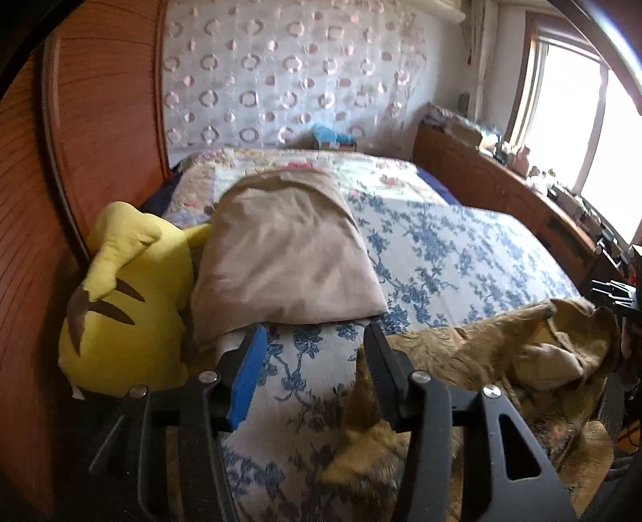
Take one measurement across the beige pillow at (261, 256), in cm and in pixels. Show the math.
True size ≈ 17.1 cm
Edges: (198, 274), (359, 230)
Size in pixels = sqrt((359 - 198)^2 + (274 - 230)^2) = 167 px
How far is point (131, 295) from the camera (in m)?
0.311
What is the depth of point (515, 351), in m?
0.128
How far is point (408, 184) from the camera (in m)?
1.200
